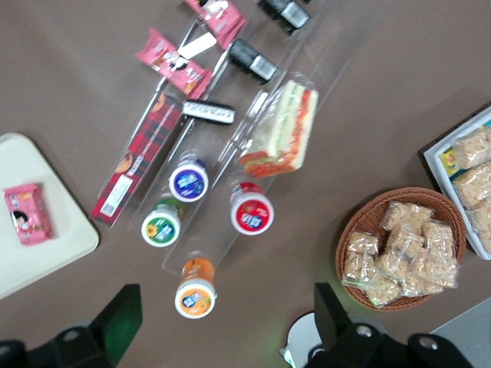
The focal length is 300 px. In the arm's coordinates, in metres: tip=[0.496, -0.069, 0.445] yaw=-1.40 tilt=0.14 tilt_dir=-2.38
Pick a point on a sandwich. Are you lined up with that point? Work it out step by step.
Sandwich: at (277, 149)
Going straight down, the gripper lands at: (226, 158)
Offset right in the picture ~ 0.059 m
Offset up in the picture ~ 0.045 m
Picture right, in the arm's axes = (cos(yaw), sin(yaw)) = (cos(-1.40), sin(-1.40)) = (0.170, -0.985)
Picture up, in the arm's axes = (-sin(yaw), cos(yaw)) = (0.985, 0.170)
Move = offset right * picture right + offset up * picture up = 0.059 * (0.170, -0.985) + 0.045 * (0.985, 0.170) = (0.054, -0.050) m
Goal = tip + move = (0.496, -0.069) + (0.054, -0.050) = (0.550, -0.119) m
Length of the move = sqrt(0.054**2 + (-0.050)**2) = 0.074 m
Lined up (within 0.02 m)? 0.074 >= 0.02, so no
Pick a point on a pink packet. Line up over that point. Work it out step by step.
Pink packet: at (161, 55)
Going straight down, the gripper lands at: (226, 158)
Offset right in the picture ~ -0.099 m
Offset up in the picture ~ 0.180 m
Picture right, in the arm's axes = (cos(yaw), sin(yaw)) = (cos(-1.40), sin(-1.40)) = (0.170, -0.985)
Picture up, in the arm's axes = (-sin(yaw), cos(yaw)) = (0.985, 0.170)
Move = offset right * picture right + offset up * picture up = -0.099 * (0.170, -0.985) + 0.180 * (0.985, 0.170) = (0.160, 0.128) m
Goal = tip + move = (0.496, -0.069) + (0.160, 0.128) = (0.656, 0.059) m
Length of the move = sqrt(0.160**2 + 0.128**2) = 0.205 m
Lined up to begin with (within 0.02 m)? 0.205 >= 0.02, so no
